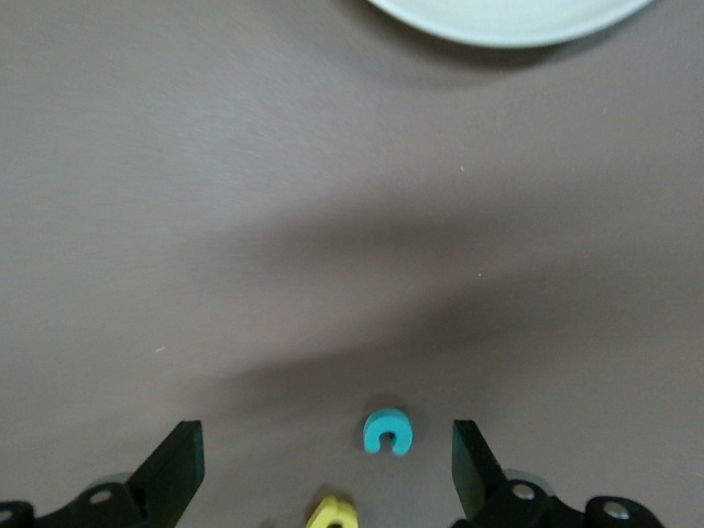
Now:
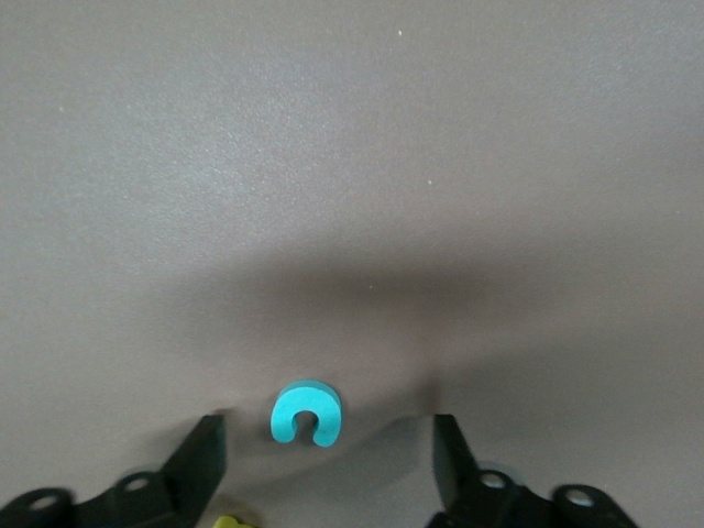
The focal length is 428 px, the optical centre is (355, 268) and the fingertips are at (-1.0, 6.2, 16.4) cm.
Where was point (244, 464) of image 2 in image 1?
[344, 463]
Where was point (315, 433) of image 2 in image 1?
[394, 446]
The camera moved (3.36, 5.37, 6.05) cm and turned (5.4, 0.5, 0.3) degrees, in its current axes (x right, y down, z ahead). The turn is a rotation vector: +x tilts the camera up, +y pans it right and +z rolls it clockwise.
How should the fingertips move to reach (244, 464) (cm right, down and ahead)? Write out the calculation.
Match in image 1: (344, 463)
Lens distortion: small
Without the rotation = (344, 463) rotated by (-5.4, -0.5, -0.3) degrees = (341, 514)
Disparity in x = 341 − 244 = 97 px
Pixels from centre = 341 − 355 = -14 px
Depth = (focal length × move right − pixels from centre × move ahead) / disparity = (428 × 3.36 − (-14) × 6.05) / 97 = (1438.08 − (-84.7)) / 97 = 1522.78 / 97 = 15.7 cm
Right of the camera = (x − centre x) × depth / focal length = (244 − 355) × 15.7 / 428 = -4.1 cm
Down from the camera = (y − centre y) × depth / focal length = (464 − 268) × 15.7 / 428 = 7.2 cm
From the fingertips = (right, down, depth) − fingertips = (-4.1, 7.2, 15.7) − (-1.0, 6.2, 16.4) = (-3.1, 1.0, -0.7) cm
Would closing now pinch that exact spot? maybe
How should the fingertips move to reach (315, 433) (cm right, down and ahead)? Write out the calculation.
Match in image 1: (394, 446)
Lens distortion: small
Without the rotation = (394, 446) rotated by (-5.4, -0.5, -0.3) degrees = (393, 495)
Disparity in x = 393 − 315 = 78 px
Pixels from centre = 393 − 355 = 38 px
Depth = (focal length × move right − pixels from centre × move ahead) / disparity = (428 × 3.36 − 38 × 6.05) / 78 = (1438.08 − 229.9) / 78 = 1208.18 / 78 = 15.5 cm
Right of the camera = (x − centre x) × depth / focal length = (315 − 355) × 15.5 / 428 = -1.4 cm
Down from the camera = (y − centre y) × depth / focal length = (433 − 268) × 15.5 / 428 = 6.0 cm
From the fingertips = (right, down, depth) − fingertips = (-1.4, 6.0, 15.5) − (-1.0, 6.2, 16.4) = (-0.4, -0.2, -0.9) cm
Would closing now pinch that exact spot? yes
